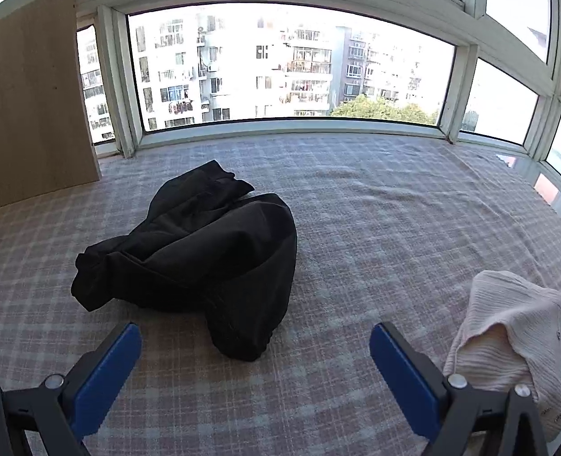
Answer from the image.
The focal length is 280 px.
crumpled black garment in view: Yes.
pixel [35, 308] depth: 241 mm.
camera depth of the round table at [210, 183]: Round table not found.
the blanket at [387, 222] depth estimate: 412 mm.
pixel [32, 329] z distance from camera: 220 mm.
